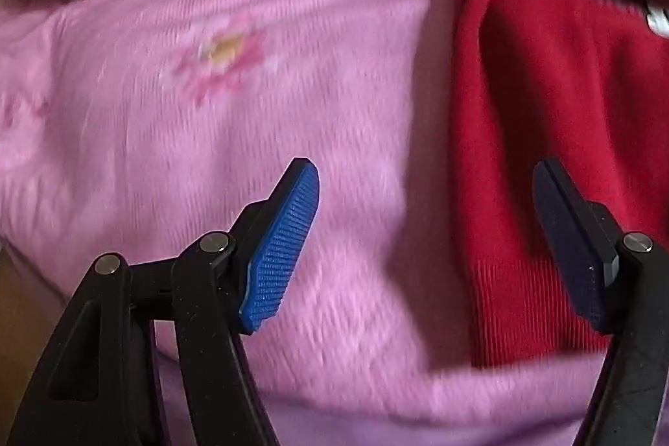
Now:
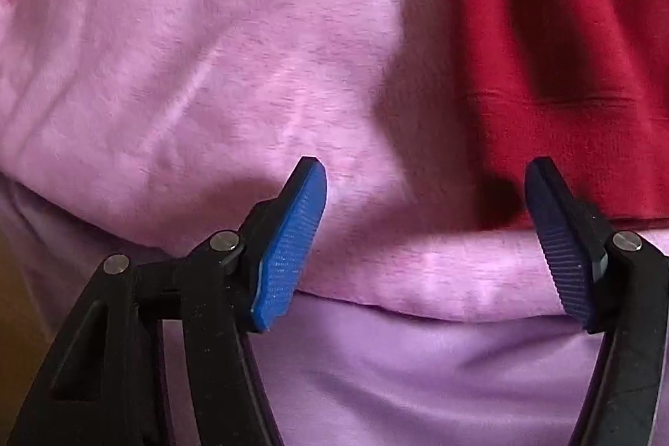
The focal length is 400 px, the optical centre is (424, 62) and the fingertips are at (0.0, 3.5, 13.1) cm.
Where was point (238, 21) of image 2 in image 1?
[256, 190]
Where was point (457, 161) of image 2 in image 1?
[458, 315]
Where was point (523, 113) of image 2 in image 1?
[517, 278]
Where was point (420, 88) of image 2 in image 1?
[423, 251]
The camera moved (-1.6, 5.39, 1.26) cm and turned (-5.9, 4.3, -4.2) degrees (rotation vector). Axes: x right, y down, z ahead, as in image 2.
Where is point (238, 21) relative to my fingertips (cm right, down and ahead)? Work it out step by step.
Match in image 1: (256, 190)
Lens distortion: too large to triangulate
Depth by eye: about 15.7 cm
Right of the camera: about -7.9 cm
Down from the camera: about -1.7 cm
From the fingertips = (right, down, depth) - fingertips = (-7.9, -1.7, 15.7) - (0.0, 3.5, 13.1) = (-7.9, -5.2, 2.6) cm
Between the fingers? no
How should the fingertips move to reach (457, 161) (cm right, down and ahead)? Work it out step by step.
Match in image 1: (458, 315)
Lens distortion: too large to triangulate
Depth by eye: about 13.8 cm
Right of the camera = (x - centre x) * depth / focal length = (457 - 424) * 13.8 / 400 = 1.1 cm
Down from the camera = (y - centre y) * depth / focal length = (161 - 62) * 13.8 / 400 = 3.4 cm
From the fingertips = (right, down, depth) - fingertips = (1.1, 3.4, 13.8) - (0.0, 3.5, 13.1) = (1.1, -0.1, 0.7) cm
Between the fingers? maybe
